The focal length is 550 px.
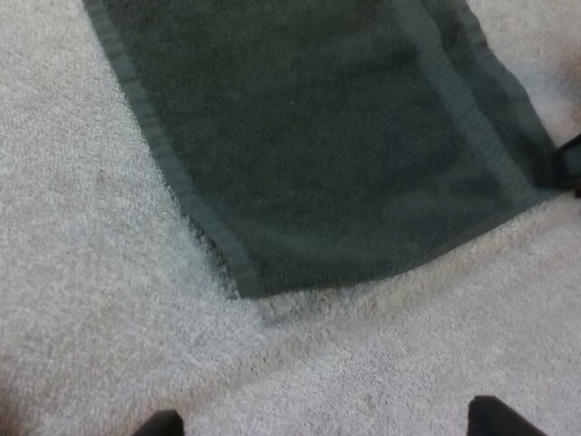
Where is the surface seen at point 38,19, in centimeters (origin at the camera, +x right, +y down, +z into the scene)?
(-13.2, -10.4, 27.8)

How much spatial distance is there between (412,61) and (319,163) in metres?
0.105

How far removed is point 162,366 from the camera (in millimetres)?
259

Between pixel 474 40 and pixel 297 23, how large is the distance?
0.444 ft

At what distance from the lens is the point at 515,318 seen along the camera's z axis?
34.2 centimetres

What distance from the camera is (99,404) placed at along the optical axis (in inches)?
9.63

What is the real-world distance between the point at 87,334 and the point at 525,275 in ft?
0.855

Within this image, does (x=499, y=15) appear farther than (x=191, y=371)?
Yes

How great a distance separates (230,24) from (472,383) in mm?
249

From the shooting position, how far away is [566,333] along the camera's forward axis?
0.352 m

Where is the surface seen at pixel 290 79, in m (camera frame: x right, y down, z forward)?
(-0.007, -0.087, 0.327)

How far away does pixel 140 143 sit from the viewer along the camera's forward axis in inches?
11.17

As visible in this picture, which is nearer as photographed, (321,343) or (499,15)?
(321,343)

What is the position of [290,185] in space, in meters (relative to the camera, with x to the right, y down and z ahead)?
(-0.007, -0.023, 0.308)

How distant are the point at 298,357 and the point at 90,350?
0.328 ft

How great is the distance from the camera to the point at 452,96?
36.6cm

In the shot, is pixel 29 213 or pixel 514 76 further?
pixel 514 76

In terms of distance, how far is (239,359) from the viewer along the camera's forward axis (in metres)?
0.273

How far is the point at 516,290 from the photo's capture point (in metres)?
0.349

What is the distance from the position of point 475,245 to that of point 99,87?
0.772 ft

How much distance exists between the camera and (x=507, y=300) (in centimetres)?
34.4
